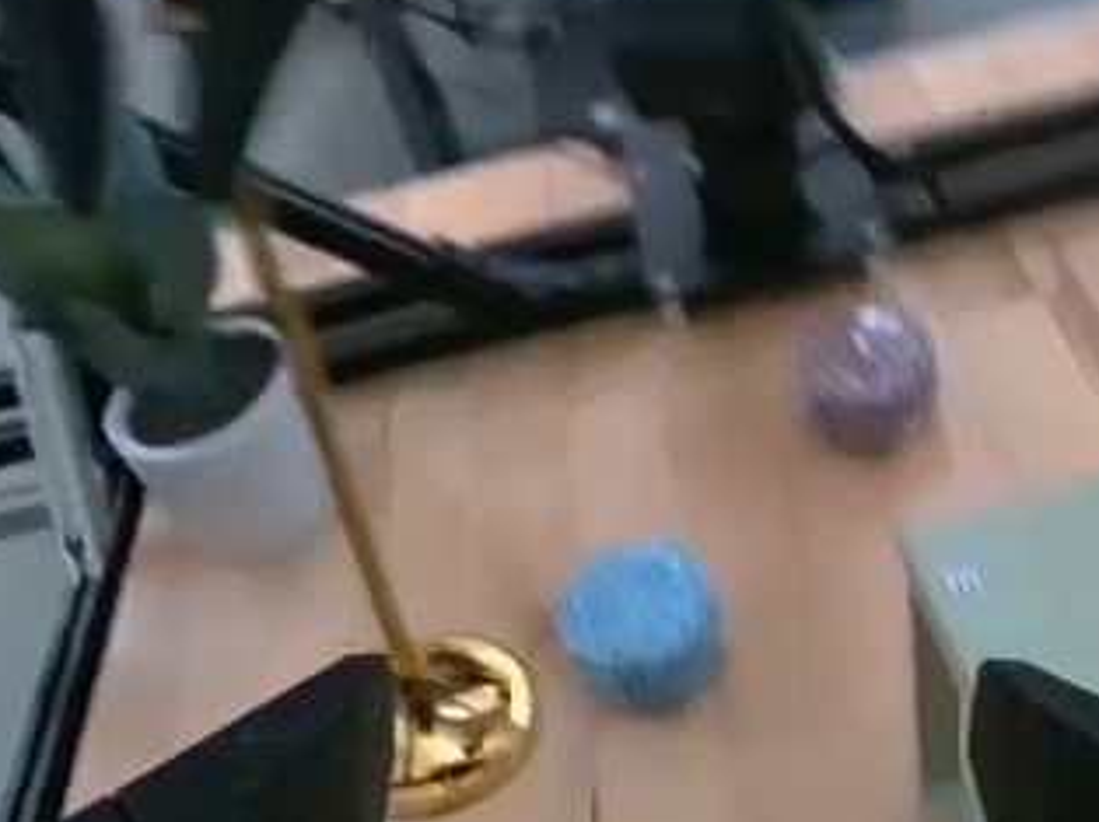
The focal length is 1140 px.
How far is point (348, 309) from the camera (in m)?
0.644
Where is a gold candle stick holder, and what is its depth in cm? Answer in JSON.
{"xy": [467, 729], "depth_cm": 45.8}
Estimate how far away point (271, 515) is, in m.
0.538
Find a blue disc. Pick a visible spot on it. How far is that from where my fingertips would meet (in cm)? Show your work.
Where the fingertips would meet: at (701, 710), depth ≈ 10.9 cm
Blue disc: at (638, 606), depth ≈ 42.8 cm
Forward = object depth - fingertip depth = 42.8 - 10.9 = 31.9 cm
Right of the fingertips ≈ 0.7 cm
Down from the fingertips ≈ 1.5 cm
Straight-line distance = √(forward² + right² + down²) = √(31.9² + 0.7² + 1.5²) = 31.9 cm
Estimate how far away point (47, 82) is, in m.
0.199
